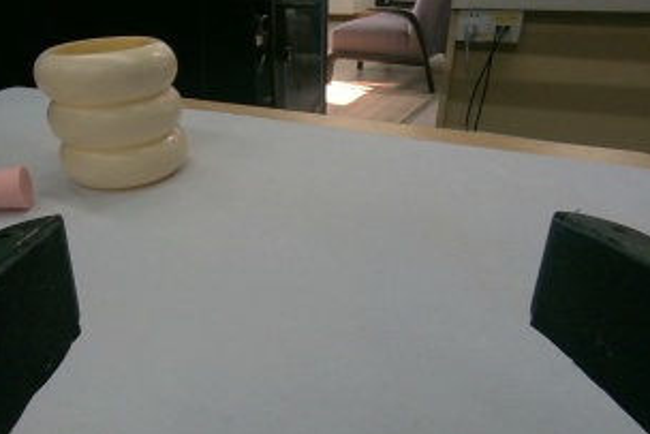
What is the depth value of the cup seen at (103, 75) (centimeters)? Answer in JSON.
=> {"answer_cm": 31}
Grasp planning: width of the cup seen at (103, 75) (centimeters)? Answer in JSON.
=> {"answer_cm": 10}
